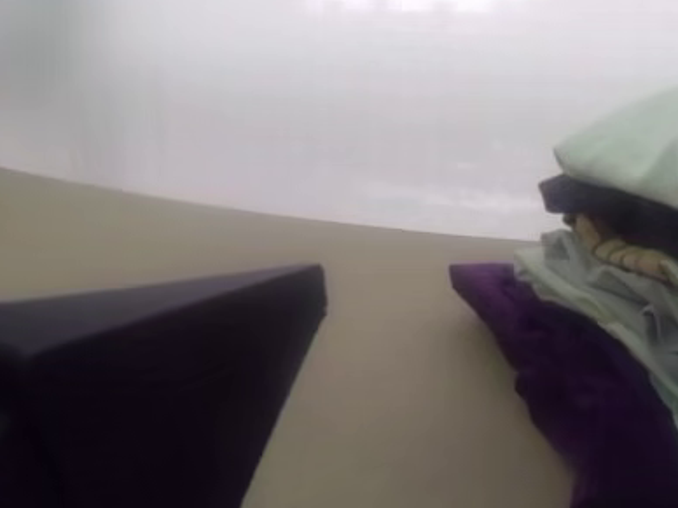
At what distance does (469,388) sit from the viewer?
34.5 centimetres

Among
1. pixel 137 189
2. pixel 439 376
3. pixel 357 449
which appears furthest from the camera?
pixel 137 189

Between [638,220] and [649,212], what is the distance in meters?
0.02

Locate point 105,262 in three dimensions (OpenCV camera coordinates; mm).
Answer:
(-218, 17, 529)

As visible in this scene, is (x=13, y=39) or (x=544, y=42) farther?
(x=13, y=39)

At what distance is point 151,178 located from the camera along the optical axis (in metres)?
0.87

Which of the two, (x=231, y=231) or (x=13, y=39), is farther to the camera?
(x=13, y=39)

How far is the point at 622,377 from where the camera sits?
0.26m

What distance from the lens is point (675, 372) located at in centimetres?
22.5

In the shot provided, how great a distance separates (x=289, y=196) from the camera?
2.567ft

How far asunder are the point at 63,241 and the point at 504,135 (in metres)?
0.49

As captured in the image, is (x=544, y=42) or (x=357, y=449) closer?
(x=357, y=449)

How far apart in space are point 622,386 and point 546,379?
0.06 m

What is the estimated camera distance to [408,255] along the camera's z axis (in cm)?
53.3

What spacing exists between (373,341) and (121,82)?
0.64 meters

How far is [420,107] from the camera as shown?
0.67 meters

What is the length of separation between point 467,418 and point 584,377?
0.234 ft

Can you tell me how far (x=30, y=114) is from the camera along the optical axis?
954 mm

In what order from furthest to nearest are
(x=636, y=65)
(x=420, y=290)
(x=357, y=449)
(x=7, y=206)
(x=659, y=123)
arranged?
(x=7, y=206) > (x=636, y=65) > (x=420, y=290) > (x=357, y=449) > (x=659, y=123)

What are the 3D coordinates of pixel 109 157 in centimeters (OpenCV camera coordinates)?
(-37.0, -13.1, 89.8)

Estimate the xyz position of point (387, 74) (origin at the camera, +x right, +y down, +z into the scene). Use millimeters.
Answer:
(52, -207, 675)

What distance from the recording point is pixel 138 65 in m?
0.82

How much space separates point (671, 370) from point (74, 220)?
59.8cm
